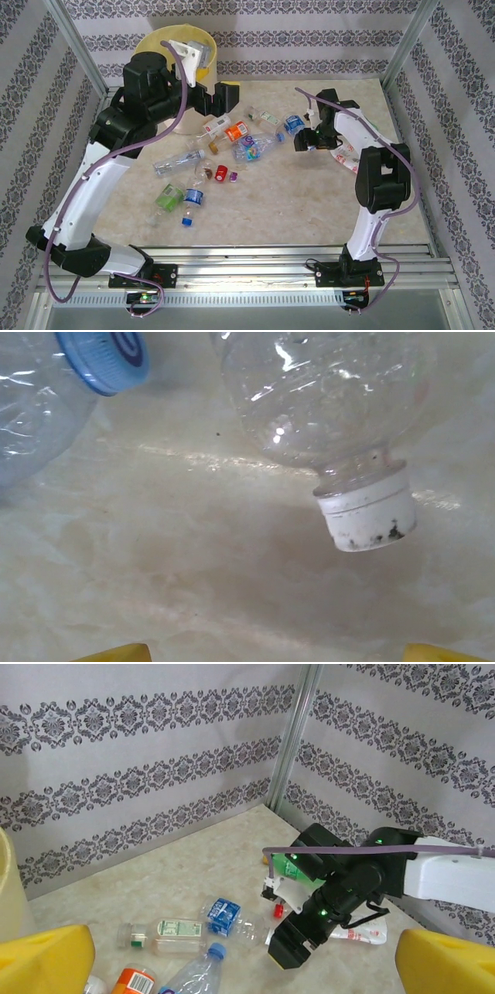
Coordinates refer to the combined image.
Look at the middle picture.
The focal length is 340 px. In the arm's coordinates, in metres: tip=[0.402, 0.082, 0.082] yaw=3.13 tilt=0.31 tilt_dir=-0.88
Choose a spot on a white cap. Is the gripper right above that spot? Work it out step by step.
White cap: at (364, 516)
Spot straight below the gripper: (305, 576)
Error right in the image ~ 0.024 m
Error up in the image ~ 0.036 m
Image right, in the arm's axes = (cos(yaw), sin(yaw)) = (cos(3.13), sin(3.13)) = (-1.000, 0.012)
Image up, in the arm's axes = (-sin(yaw), cos(yaw)) = (-0.012, -1.000)
Move = error right * image right + error up * image up = 0.024 * (-1.000, 0.012) + 0.036 * (-0.012, -1.000) = (-0.024, -0.036) m
New position = tip + move = (0.402, 0.082) + (-0.024, -0.036) = (0.378, 0.046) m
Distance to move = sqrt((-0.024)**2 + (-0.036)**2) = 0.043 m
Lined up (within 0.02 m)? 0.043 >= 0.02, so no
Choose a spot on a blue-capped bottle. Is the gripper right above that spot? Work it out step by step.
Blue-capped bottle: at (101, 354)
Spot straight below the gripper: (305, 576)
Error right in the image ~ -0.064 m
Error up in the image ~ 0.089 m
Image right, in the arm's axes = (cos(yaw), sin(yaw)) = (cos(3.13), sin(3.13)) = (-1.000, 0.012)
Image up, in the arm's axes = (-sin(yaw), cos(yaw)) = (-0.012, -1.000)
Move = error right * image right + error up * image up = -0.064 * (-1.000, 0.012) + 0.089 * (-0.012, -1.000) = (0.063, -0.090) m
New position = tip + move = (0.402, 0.082) + (0.063, -0.090) = (0.465, -0.008) m
Distance to move = sqrt(0.063**2 + (-0.090)**2) = 0.110 m
Lined up (within 0.02 m)? 0.110 >= 0.02, so no
